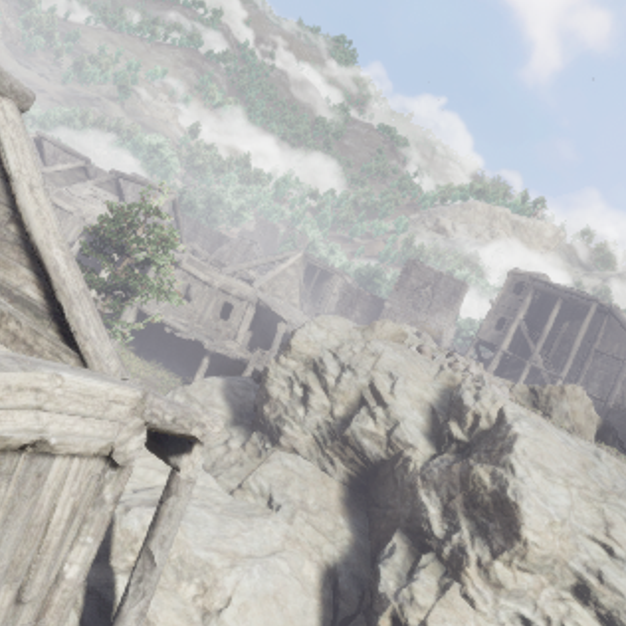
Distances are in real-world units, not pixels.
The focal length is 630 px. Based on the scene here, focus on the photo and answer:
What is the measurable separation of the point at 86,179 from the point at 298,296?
16.7m

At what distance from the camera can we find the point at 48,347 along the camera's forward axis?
8.05 meters

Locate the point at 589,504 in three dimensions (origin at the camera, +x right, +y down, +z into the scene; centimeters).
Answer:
(578, 397, 1291)

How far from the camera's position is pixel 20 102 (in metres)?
9.76

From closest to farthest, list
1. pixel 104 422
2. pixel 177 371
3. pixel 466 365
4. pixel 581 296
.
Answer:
pixel 104 422 → pixel 466 365 → pixel 177 371 → pixel 581 296

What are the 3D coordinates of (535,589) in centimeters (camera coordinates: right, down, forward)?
(423, 519, 1183)

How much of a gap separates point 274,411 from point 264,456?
1235 mm

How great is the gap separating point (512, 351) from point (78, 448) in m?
39.6

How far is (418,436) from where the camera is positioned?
611 inches

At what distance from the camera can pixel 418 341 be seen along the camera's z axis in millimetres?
21143

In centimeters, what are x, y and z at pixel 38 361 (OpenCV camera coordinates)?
(-269, 47, 657)

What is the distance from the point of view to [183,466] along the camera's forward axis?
9782 mm

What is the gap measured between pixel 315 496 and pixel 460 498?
162 inches

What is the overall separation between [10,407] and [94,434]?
1.22m

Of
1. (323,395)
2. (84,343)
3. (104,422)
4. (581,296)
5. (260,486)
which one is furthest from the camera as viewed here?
(581,296)

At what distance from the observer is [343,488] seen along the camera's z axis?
1648cm

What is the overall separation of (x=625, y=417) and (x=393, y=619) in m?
31.3

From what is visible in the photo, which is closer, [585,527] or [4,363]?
[4,363]

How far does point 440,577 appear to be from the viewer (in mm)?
12298

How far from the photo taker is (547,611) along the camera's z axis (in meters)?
11.7

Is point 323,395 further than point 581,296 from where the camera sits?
No

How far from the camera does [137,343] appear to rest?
34550 millimetres

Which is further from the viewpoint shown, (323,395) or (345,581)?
(323,395)
